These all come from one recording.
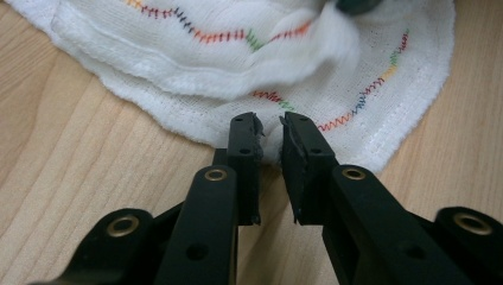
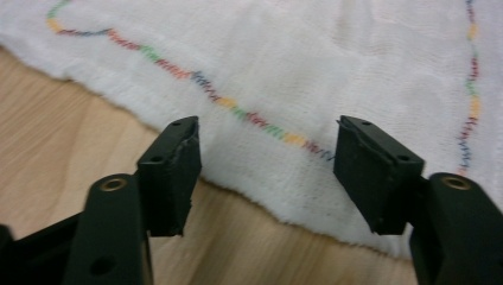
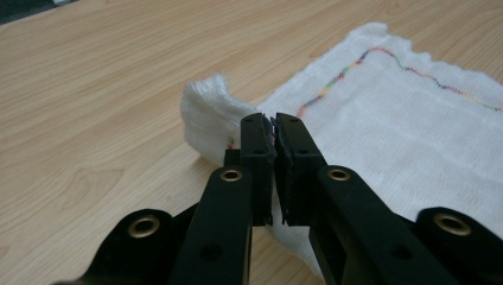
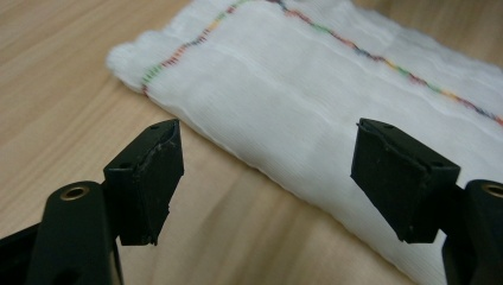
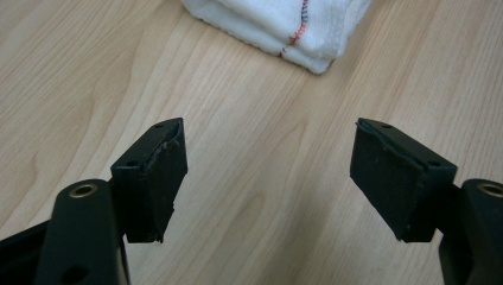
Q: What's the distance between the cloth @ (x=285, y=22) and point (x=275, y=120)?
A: 2.4 inches
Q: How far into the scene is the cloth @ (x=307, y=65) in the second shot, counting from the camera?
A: 5.0 inches
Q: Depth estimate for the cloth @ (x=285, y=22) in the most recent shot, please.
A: 6.2 inches
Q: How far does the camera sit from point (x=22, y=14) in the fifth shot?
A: 8.0 inches
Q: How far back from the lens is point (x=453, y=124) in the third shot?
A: 7.8 inches
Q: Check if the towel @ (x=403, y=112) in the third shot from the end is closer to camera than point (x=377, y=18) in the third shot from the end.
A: Yes
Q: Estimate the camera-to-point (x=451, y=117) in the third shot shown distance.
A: 7.9 inches
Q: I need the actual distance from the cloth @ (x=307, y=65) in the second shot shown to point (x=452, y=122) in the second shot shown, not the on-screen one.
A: 2.9 inches
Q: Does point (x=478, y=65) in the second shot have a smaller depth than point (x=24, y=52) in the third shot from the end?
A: Yes
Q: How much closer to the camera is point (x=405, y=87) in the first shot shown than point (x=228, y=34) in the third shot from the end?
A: 4.0 inches
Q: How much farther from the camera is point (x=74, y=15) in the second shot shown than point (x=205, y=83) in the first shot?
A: 1.5 inches
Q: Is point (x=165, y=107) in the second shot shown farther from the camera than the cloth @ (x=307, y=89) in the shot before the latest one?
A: No
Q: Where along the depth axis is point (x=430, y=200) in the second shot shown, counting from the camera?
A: 2.5 inches
